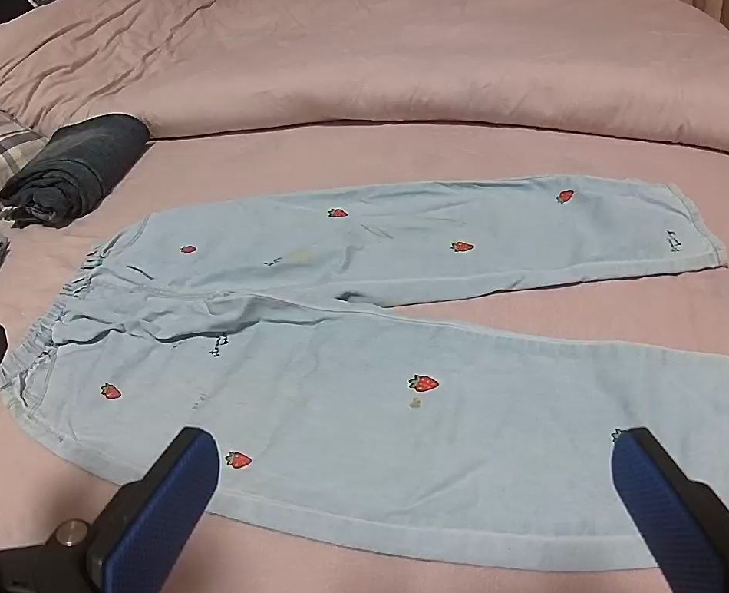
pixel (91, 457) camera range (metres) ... 0.314
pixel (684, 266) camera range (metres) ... 0.360
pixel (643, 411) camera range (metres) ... 0.273
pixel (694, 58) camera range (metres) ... 0.548
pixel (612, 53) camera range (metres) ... 0.571
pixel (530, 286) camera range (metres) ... 0.376
